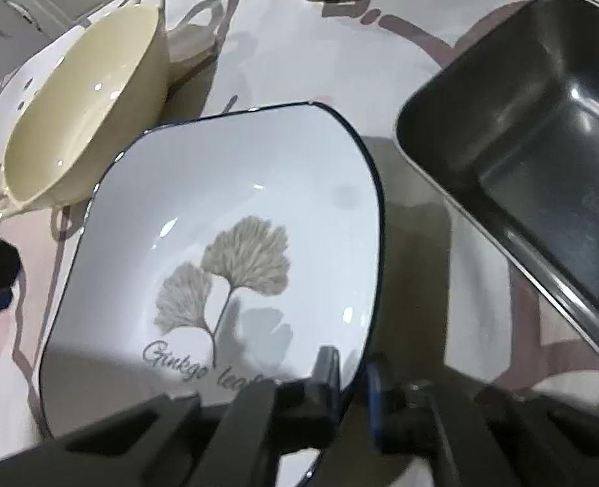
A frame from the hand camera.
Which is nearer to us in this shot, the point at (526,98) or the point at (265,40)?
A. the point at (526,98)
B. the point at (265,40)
A
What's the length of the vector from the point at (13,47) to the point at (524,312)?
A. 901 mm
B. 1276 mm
B
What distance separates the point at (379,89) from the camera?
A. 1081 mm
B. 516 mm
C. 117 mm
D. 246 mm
D
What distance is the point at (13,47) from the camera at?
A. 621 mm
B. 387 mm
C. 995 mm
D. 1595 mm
C
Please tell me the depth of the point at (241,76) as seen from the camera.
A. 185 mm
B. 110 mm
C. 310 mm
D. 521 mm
C
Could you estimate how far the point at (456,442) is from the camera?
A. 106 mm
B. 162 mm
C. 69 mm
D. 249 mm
C
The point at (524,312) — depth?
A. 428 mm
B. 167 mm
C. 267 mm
B
